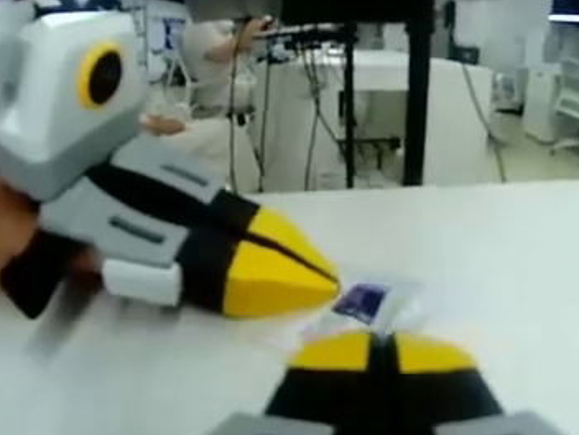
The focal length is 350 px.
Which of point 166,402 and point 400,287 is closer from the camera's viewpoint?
point 166,402

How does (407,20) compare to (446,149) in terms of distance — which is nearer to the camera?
(407,20)

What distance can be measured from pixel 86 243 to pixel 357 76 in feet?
5.124

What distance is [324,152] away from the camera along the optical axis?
1651 millimetres

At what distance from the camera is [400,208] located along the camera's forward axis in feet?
0.736

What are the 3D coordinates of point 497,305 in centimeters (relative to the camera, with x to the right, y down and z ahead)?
(9.1, 4.3, 13.3)

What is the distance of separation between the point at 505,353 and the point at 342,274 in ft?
0.281

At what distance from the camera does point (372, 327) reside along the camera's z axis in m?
0.134

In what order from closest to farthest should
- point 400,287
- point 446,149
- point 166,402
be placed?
point 166,402, point 400,287, point 446,149

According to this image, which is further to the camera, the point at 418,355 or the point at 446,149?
the point at 446,149

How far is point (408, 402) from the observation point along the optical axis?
0.073 m

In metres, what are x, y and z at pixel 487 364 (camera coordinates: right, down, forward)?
(0.070, 0.058, 0.106)

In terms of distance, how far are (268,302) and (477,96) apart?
1798mm

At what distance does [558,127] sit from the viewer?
2369 mm

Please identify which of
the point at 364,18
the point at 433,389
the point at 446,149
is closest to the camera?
the point at 433,389

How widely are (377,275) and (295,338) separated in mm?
55

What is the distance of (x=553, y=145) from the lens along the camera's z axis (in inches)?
96.53

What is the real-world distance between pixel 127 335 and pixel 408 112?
495mm

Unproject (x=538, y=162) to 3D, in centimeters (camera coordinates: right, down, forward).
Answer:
(198.0, -42.2, 223.3)

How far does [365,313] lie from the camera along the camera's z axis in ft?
0.465

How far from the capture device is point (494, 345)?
114mm

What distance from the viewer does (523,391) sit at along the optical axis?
3.61 inches

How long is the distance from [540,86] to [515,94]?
0.386m
